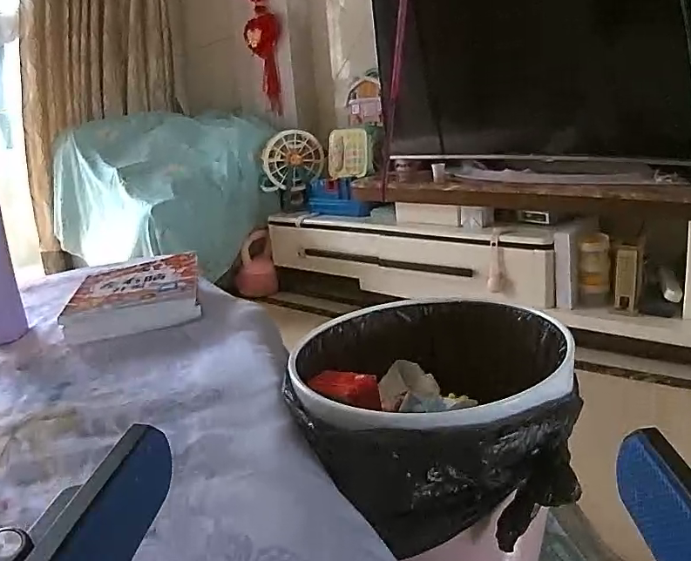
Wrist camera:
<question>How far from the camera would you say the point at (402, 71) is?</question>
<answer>The point at (402, 71) sits 169.1 cm from the camera.</answer>
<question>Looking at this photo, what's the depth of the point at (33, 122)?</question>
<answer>From the lens, the point at (33, 122) is about 214.2 cm away.</answer>
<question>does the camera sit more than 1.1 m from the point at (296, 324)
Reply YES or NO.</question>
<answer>YES</answer>
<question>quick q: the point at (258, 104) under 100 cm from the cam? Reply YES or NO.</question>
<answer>NO</answer>
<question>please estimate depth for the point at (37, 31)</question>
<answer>Relative to the camera, the point at (37, 31) sits at a depth of 204.3 cm.</answer>
